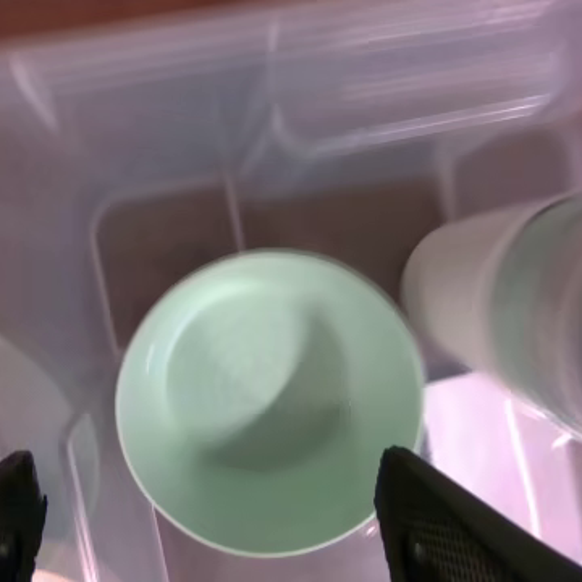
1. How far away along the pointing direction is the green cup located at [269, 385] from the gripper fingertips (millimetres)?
approx. 135 millimeters
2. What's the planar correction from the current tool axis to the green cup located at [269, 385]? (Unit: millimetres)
26 millimeters to the right, 78 millimeters down
